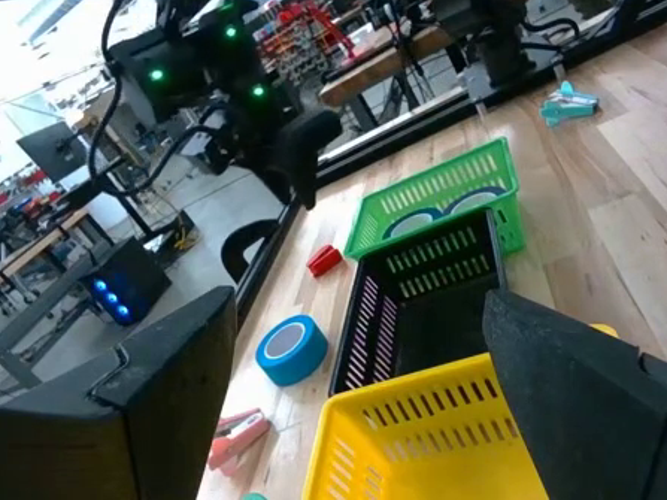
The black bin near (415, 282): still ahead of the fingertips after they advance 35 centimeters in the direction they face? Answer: no
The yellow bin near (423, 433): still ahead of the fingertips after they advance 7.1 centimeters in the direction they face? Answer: yes
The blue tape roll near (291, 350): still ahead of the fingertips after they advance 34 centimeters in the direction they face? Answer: no
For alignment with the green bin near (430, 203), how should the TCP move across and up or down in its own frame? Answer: right by 9.7 centimeters, down by 8.0 centimeters
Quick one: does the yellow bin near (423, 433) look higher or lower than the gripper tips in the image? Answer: lower
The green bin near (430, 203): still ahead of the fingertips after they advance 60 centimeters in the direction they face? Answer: no
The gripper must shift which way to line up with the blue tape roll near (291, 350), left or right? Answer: left
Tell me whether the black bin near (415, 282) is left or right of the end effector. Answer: right
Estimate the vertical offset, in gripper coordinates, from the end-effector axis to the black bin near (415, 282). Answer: down by 11.9 centimeters
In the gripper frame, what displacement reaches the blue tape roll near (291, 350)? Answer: left by 3.6 centimeters, down by 17.4 centimeters, forward by 25.4 centimeters
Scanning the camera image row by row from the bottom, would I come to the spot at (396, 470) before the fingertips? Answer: yes
